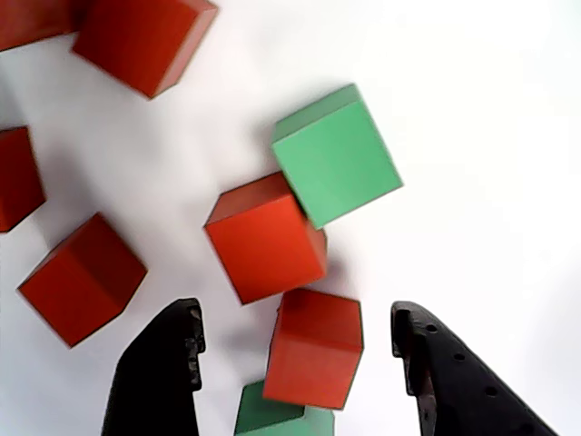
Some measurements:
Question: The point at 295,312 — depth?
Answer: 0.125 m

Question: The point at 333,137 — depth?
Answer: 0.102 m

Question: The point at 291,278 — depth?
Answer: 0.111 m

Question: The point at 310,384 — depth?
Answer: 0.119 m

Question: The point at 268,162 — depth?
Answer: 0.122 m

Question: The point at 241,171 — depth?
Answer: 0.123 m

